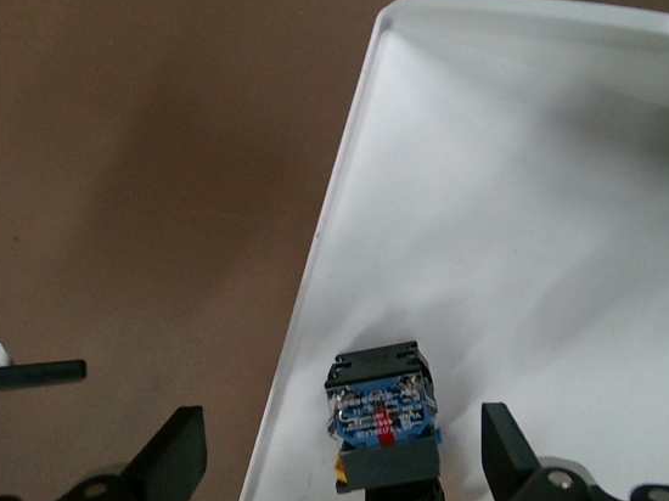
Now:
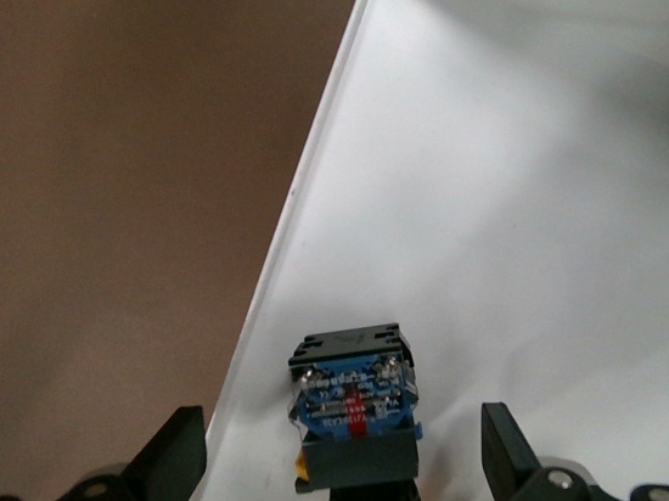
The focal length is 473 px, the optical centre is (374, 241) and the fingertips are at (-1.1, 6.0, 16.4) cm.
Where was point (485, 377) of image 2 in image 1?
[494, 384]
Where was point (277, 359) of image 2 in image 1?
[313, 377]
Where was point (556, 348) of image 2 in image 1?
[555, 356]
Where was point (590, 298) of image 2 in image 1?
[586, 311]
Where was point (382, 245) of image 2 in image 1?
[399, 274]
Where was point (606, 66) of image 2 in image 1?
[594, 105]
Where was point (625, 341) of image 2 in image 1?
[619, 347]
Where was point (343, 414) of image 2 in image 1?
[373, 427]
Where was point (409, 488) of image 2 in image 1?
[433, 484]
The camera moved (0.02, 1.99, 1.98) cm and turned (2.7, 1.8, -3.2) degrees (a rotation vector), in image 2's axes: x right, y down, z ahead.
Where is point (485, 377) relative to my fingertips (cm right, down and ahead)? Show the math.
Match in image 1: (494, 384)
Lens distortion: small
With the camera's turn undone = (494, 384) rotated by (-2.7, -1.8, 3.2) degrees = (471, 414)
Parallax in y = 414 - 377 = 37 px
Pixels from centre = 414 - 241 = 173 px
Depth = (focal length * move down - pixels from centre * move ahead) / parallax = (473 * 1.99 - 173 * 1.98) / 37 = (941.27 - 342.54) / 37 = 598.73 / 37 = 16.2 cm
Right of the camera = (x - centre x) * depth / focal length = (485 - 374) * 16.2 / 473 = 3.8 cm
Down from the camera = (y - centre y) * depth / focal length = (377 - 241) * 16.2 / 473 = 4.7 cm
From the fingertips = (right, down, depth) - fingertips = (3.8, 4.7, 16.2) - (-1.1, 6.0, 16.4) = (4.9, -1.3, -0.2) cm
Is that point where the fingertips would close? maybe
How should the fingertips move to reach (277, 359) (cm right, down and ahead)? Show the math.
Match in image 1: (313, 377)
Lens distortion: small
With the camera's turn undone = (313, 377) rotated by (-2.7, -1.8, 3.2) degrees = (289, 398)
Parallax in y = 398 - 359 = 39 px
Pixels from centre = 398 - 241 = 157 px
Depth = (focal length * move down - pixels from centre * move ahead) / parallax = (473 * 1.99 - 157 * 1.98) / 39 = (941.27 - 310.86) / 39 = 630.41 / 39 = 16.2 cm
Right of the camera = (x - centre x) * depth / focal length = (277 - 374) * 16.2 / 473 = -3.3 cm
Down from the camera = (y - centre y) * depth / focal length = (359 - 241) * 16.2 / 473 = 4.0 cm
From the fingertips = (right, down, depth) - fingertips = (-3.3, 4.0, 16.2) - (-1.1, 6.0, 16.4) = (-2.2, -2.0, -0.2) cm
Is that point where the fingertips would close? no
